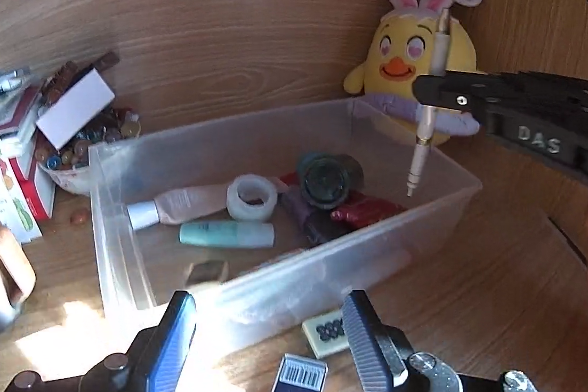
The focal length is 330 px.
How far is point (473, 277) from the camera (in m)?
0.237
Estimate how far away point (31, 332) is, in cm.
18.1
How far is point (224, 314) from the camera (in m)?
0.148
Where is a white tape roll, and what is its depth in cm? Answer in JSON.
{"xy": [248, 189], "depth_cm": 26.3}
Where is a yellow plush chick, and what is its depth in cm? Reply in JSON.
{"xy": [402, 45], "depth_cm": 31.5}
